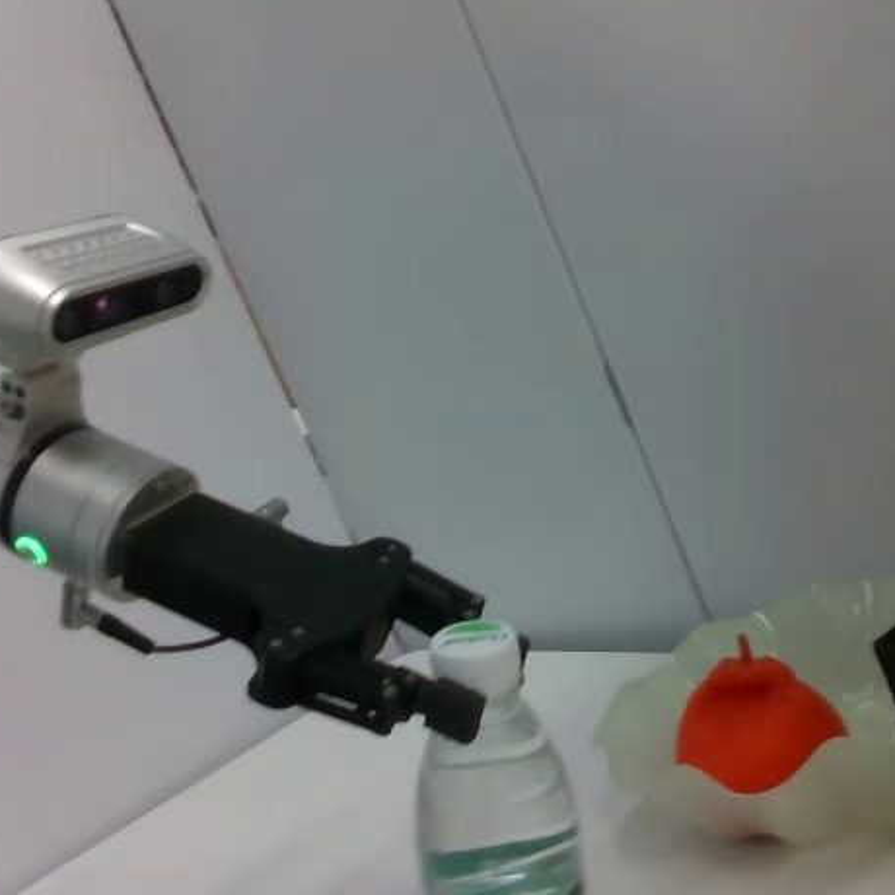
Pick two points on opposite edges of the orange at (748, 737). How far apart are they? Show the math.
Actual size ≈ 6.2 cm
Edges: (714, 778), (798, 679)
Size in pixels = √((798 − 714)² + (778 − 679)²) = 130 px
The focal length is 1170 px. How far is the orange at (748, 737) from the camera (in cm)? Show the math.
Depth = focal length × actual size / size in pixels = 1170 × 6.2 / 130 = 55.8 cm
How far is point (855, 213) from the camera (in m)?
0.641
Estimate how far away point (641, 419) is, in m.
0.814
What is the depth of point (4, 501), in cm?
47.9
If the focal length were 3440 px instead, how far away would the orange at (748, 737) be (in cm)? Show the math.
Depth = focal length × actual size / size in pixels = 3440 × 6.2 / 130 = 164.1 cm
